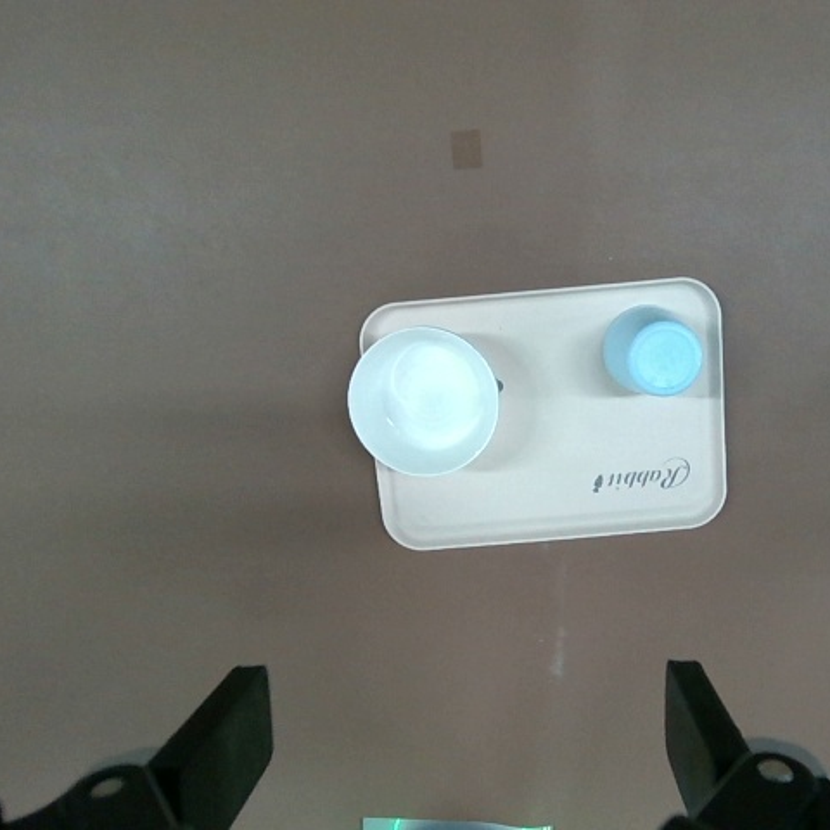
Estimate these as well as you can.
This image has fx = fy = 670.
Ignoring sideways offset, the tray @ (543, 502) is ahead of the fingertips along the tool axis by 436mm.
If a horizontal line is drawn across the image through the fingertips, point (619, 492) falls above it.
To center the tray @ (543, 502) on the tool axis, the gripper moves 36mm to the right and 48mm down.
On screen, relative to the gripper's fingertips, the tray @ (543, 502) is higher.
